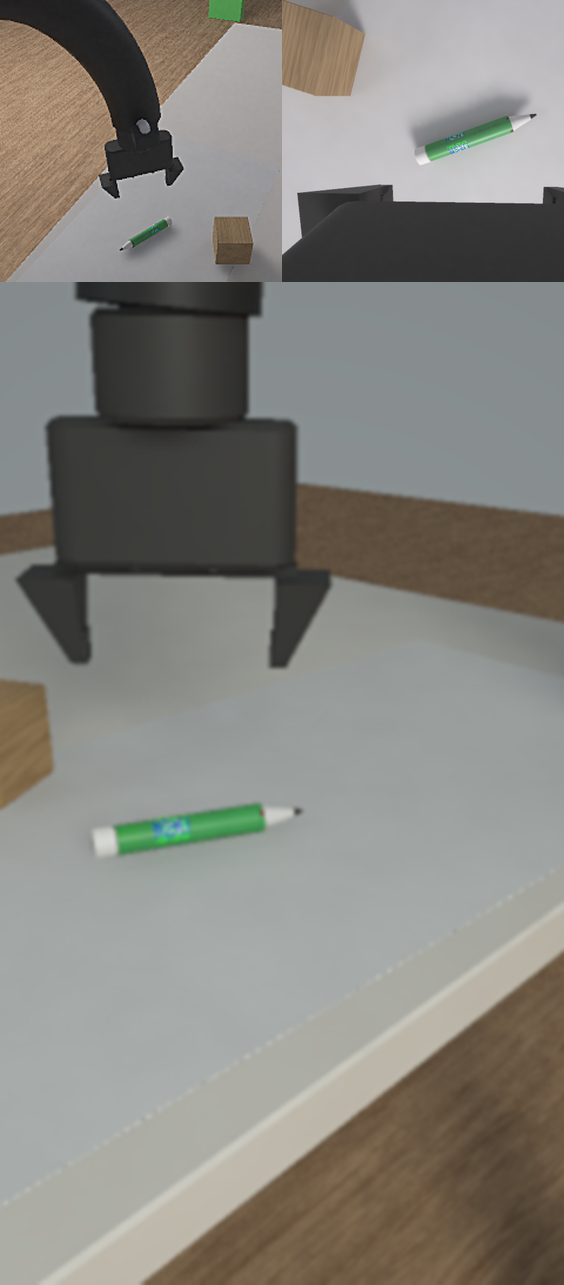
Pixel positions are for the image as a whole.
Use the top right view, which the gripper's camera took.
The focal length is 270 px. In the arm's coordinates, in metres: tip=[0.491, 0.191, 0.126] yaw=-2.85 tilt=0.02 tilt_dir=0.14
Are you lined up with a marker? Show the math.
Marker: pixel (470, 138)
Where the gripper would land: (470, 155)
Gap right in the picture: about 0.000 m
Gap up in the picture: about 0.019 m
Picture right, in the arm's axes = (cos(yaw), sin(yaw)) = (cos(-2.85), sin(-2.85)) = (-0.958, -0.287)
Picture up, in the arm's axes = (-sin(yaw), cos(yaw)) = (0.287, -0.958)
Move = gap right * picture right + gap up * picture up = 0.000 * (-0.958, -0.287) + 0.019 * (0.287, -0.958) = (0.005, -0.018) m
Goal = tip + move = (0.491, 0.191) + (0.005, -0.018) = (0.496, 0.173) m
Length of the move = sqrt(0.005^2 + (-0.018)^2) = 0.019 m
Lined up (within 0.02 m)? 0.019 < 0.02, so yes
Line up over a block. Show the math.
Block: pixel (301, 49)
Where the gripper would land: (470, 155)
Gap right in the picture: about -0.119 m
Gap up in the picture: about 0.089 m
Picture right, in the arm's axes = (cos(yaw), sin(yaw)) = (cos(-2.85), sin(-2.85)) = (-0.958, -0.287)
Picture up, in the arm's axes = (-sin(yaw), cos(yaw)) = (0.287, -0.958)
Move = gap right * picture right + gap up * picture up = -0.119 * (-0.958, -0.287) + 0.089 * (0.287, -0.958) = (0.140, -0.051) m
Goal = tip + move = (0.491, 0.191) + (0.140, -0.051) = (0.631, 0.140) m
Length of the move = sqrt(0.140^2 + (-0.051)^2) = 0.149 m
Lined up already (within 0.02 m)? 0.149 >= 0.02, so no
